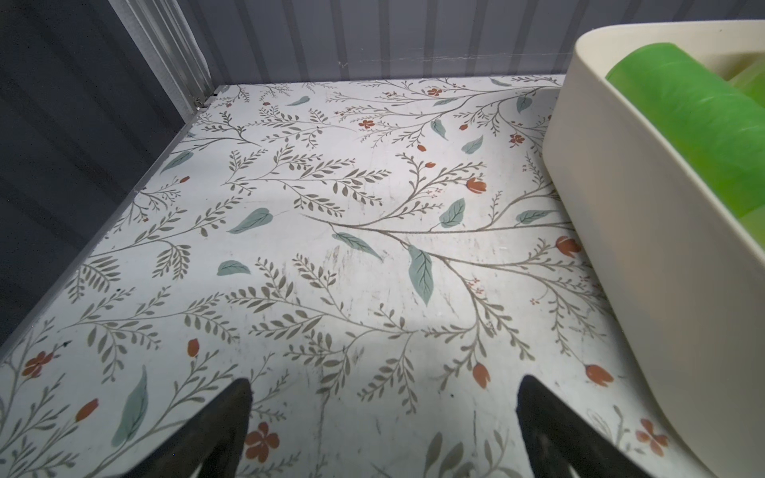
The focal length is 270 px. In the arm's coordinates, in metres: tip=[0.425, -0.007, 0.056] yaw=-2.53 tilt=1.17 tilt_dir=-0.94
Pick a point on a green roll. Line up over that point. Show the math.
Green roll: at (678, 92)
Where the gripper would land: (386, 412)
Offset right in the picture ~ 0.152 m
Offset up in the picture ~ 0.117 m
Picture right, in the arm's axes = (cos(yaw), sin(yaw)) = (cos(-2.53), sin(-2.53)) = (-0.819, -0.574)
Picture up, in the arm's axes = (-sin(yaw), cos(yaw)) = (0.574, -0.819)
Move = offset right * picture right + offset up * picture up = 0.152 * (-0.819, -0.574) + 0.117 * (0.574, -0.819) = (-0.057, -0.183) m
New position = tip + move = (0.425, -0.007) + (-0.057, -0.183) = (0.368, -0.190) m
Length of the move = sqrt((-0.057)**2 + (-0.183)**2) = 0.192 m
Lined up already (within 0.02 m)? 0.192 >= 0.02, so no
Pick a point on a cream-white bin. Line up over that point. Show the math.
Cream-white bin: at (678, 263)
Where the gripper would land: (386, 412)
Offset right in the picture ~ 0.115 m
Offset up in the picture ~ 0.037 m
Picture right, in the arm's axes = (cos(yaw), sin(yaw)) = (cos(-2.53), sin(-2.53)) = (-0.819, -0.574)
Picture up, in the arm's axes = (-sin(yaw), cos(yaw)) = (0.574, -0.819)
Move = offset right * picture right + offset up * picture up = 0.115 * (-0.819, -0.574) + 0.037 * (0.574, -0.819) = (-0.073, -0.096) m
New position = tip + move = (0.425, -0.007) + (-0.073, -0.096) = (0.352, -0.103) m
Length of the move = sqrt((-0.073)**2 + (-0.096)**2) = 0.121 m
Lined up already (within 0.02 m)? 0.121 >= 0.02, so no
